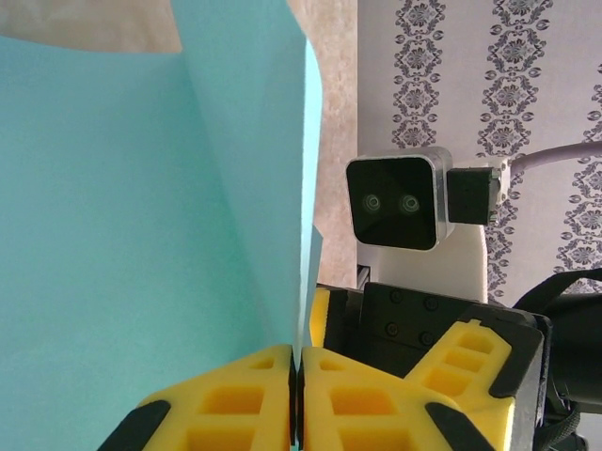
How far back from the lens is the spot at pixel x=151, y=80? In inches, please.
~7.2 in
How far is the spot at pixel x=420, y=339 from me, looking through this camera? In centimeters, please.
~16.0 cm
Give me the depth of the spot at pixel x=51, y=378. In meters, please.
~0.145 m
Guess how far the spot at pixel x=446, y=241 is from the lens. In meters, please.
~0.162 m
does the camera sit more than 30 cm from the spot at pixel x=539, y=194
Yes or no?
yes
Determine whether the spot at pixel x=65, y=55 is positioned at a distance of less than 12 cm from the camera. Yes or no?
no
